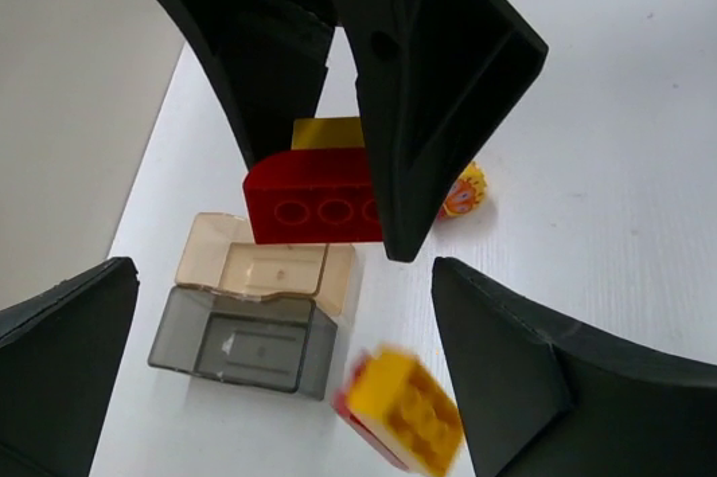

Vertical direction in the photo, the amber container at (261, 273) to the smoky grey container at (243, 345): down.
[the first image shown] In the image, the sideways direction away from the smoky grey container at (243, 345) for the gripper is right.
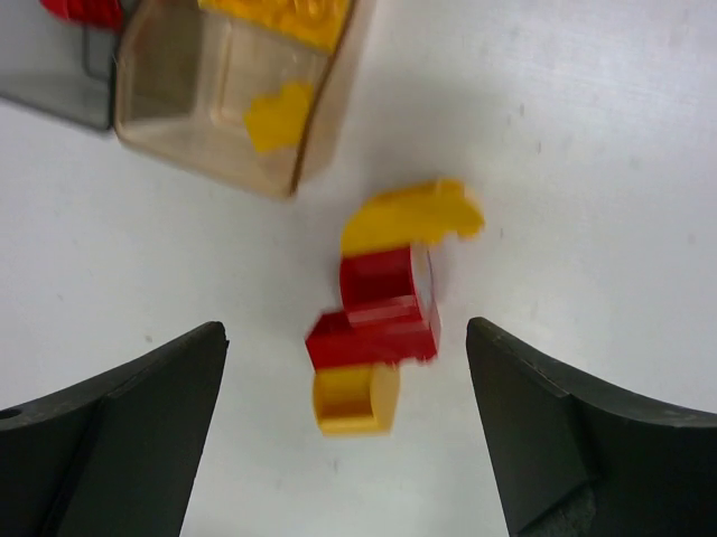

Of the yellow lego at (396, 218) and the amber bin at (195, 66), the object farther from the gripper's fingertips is the amber bin.
